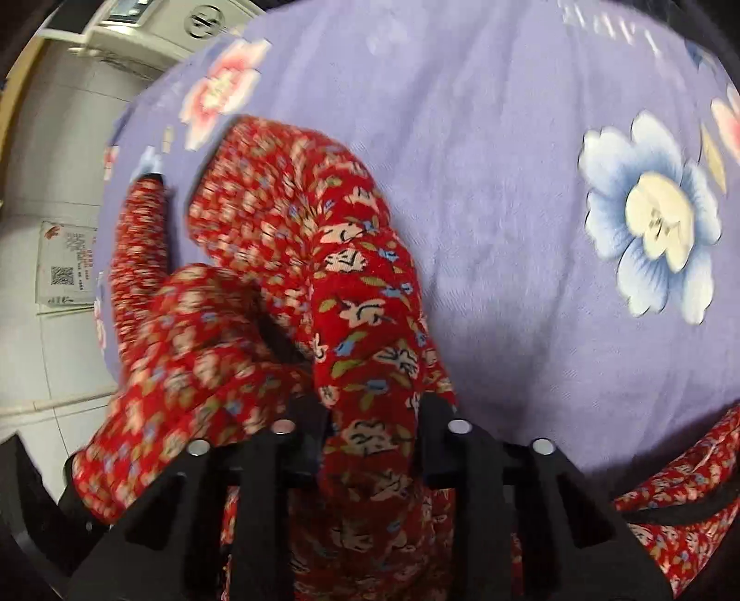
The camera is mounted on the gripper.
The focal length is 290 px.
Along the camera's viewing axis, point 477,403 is 6.4 in out.
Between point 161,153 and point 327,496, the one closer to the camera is point 327,496.
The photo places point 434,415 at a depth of 3.6 in.
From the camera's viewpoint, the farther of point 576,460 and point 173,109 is point 173,109.
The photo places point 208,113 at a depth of 10.5 in.
